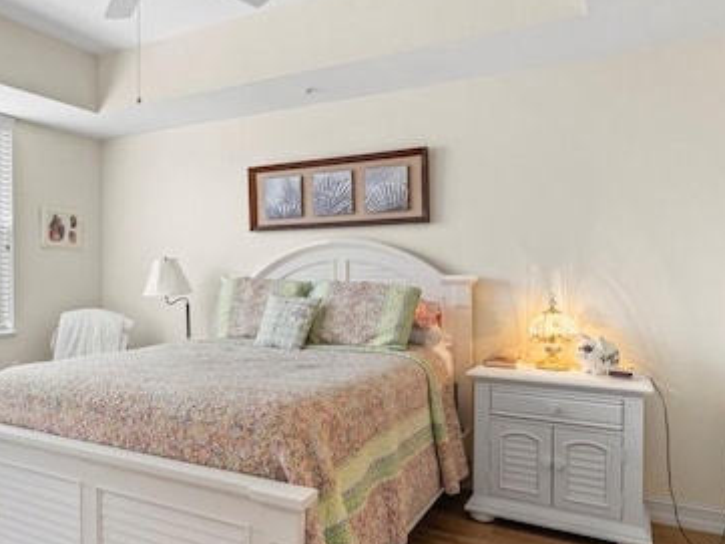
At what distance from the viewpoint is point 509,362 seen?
10.4 feet

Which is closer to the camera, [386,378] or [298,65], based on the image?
[386,378]

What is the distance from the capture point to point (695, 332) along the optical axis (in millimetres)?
3121

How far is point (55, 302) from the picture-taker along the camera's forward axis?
157 inches

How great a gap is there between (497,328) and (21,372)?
2.41m

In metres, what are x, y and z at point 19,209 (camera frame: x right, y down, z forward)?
(-2.36, -0.43, 3.70)

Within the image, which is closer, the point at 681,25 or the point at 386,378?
the point at 386,378

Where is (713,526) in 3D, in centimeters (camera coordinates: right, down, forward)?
(157, 118, 306)

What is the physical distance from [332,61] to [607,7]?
1.23m

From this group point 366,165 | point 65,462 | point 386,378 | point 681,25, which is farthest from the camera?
point 366,165

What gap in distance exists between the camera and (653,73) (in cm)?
318

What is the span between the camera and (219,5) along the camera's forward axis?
121 inches

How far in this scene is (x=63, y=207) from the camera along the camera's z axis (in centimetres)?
405

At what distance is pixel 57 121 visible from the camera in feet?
12.4

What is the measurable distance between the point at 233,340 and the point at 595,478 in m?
1.86

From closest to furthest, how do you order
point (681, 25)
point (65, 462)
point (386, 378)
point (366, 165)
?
point (65, 462) → point (386, 378) → point (681, 25) → point (366, 165)

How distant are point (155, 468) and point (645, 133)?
2.78m

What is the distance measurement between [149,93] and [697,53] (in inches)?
114

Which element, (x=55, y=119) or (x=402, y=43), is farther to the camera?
(x=55, y=119)

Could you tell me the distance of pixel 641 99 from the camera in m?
3.20

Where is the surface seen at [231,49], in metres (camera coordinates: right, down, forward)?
(-0.76, -1.28, 3.29)

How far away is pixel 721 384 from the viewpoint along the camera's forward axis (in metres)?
3.08

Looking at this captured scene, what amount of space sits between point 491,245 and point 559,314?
1.66 ft
